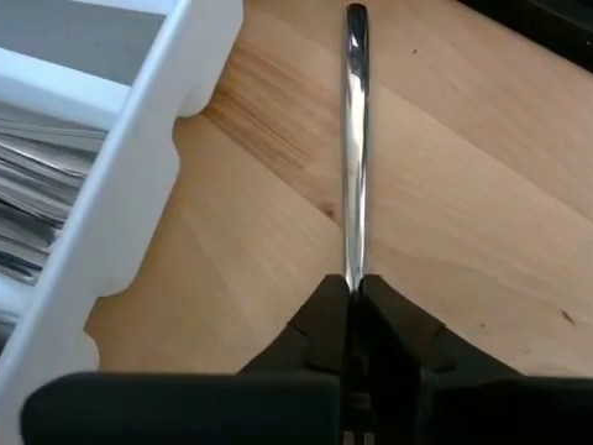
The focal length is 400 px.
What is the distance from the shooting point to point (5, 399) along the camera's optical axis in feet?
0.256

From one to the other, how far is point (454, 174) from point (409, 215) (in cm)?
1.9

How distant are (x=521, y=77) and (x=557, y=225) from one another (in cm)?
4.9

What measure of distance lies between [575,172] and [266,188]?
9.0 cm

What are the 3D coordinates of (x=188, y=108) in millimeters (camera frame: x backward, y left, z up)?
(-117, 31, 33)

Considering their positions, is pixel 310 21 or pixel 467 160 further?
pixel 310 21

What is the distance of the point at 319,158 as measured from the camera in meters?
0.121

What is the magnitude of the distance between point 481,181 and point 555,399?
0.299 feet

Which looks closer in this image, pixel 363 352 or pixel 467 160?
pixel 363 352

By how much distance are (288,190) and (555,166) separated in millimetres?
78

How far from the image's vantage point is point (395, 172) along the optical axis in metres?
0.117

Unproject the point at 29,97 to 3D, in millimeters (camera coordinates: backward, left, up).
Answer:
(-126, 84, 39)

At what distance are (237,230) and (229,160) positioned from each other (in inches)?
0.91

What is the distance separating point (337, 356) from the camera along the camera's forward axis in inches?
2.48

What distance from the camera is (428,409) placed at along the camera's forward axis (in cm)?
5.6

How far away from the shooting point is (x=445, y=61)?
0.128 metres

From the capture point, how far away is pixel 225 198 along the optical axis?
119mm

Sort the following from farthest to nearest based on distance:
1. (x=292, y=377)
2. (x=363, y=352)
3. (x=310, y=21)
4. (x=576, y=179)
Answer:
(x=310, y=21) > (x=576, y=179) > (x=363, y=352) > (x=292, y=377)

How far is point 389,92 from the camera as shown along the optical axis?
0.126 m

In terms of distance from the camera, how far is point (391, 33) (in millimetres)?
133

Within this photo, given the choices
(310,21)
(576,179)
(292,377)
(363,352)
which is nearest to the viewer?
(292,377)

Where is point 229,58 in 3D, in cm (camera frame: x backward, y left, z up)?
(-13.5, 2.3, 5.5)

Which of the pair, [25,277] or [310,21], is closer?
[25,277]
